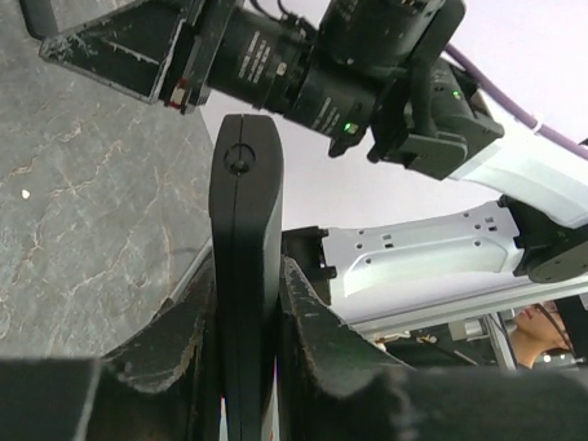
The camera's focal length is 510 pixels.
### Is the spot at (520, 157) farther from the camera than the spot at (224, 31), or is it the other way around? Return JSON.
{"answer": "spot at (520, 157)"}

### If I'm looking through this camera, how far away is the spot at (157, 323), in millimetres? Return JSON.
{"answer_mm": 95}

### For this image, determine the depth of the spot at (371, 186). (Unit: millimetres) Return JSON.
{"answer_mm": 846}

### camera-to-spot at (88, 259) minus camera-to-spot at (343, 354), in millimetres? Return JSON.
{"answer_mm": 301}

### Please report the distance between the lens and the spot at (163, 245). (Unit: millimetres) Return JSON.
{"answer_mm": 523}

